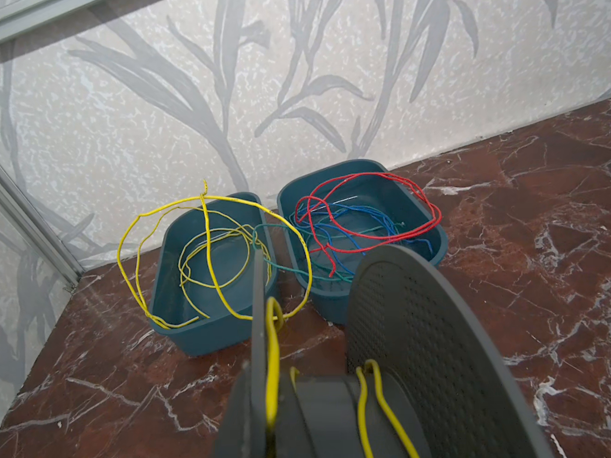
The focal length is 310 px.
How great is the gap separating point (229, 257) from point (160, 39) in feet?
1.087

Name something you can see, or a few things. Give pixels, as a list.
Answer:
- yellow cable [363, 436]
- grey perforated spool [422, 345]

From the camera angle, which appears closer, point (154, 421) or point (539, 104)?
point (154, 421)

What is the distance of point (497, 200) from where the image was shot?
1.534 ft

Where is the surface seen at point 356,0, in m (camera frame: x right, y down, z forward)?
(0.073, -0.324, 0.468)

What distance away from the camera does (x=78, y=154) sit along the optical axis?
0.493m

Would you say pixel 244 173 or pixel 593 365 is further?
pixel 244 173

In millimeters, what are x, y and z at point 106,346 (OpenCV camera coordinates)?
(-289, 158, 421)

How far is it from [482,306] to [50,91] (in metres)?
0.652

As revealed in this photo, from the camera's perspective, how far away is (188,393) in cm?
34.6

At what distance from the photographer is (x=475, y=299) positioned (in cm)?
36.5

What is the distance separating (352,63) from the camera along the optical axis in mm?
516

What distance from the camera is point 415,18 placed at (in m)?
0.500

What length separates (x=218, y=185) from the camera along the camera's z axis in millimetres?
581

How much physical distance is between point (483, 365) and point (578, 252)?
0.377 meters

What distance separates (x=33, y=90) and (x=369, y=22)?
0.537m

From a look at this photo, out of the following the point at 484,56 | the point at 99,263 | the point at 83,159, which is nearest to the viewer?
the point at 83,159

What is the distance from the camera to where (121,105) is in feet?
1.535
